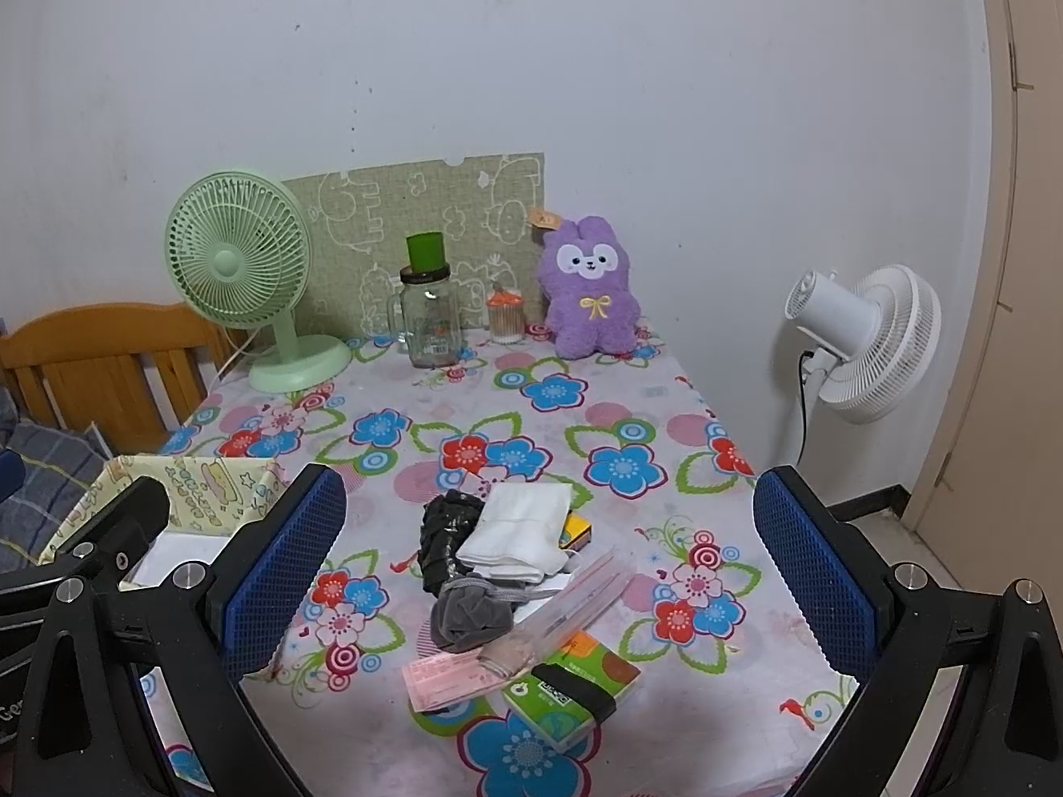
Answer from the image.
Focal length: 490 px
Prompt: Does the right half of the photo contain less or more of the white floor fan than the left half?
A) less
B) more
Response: B

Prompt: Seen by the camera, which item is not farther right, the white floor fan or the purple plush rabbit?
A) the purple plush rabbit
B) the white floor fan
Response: A

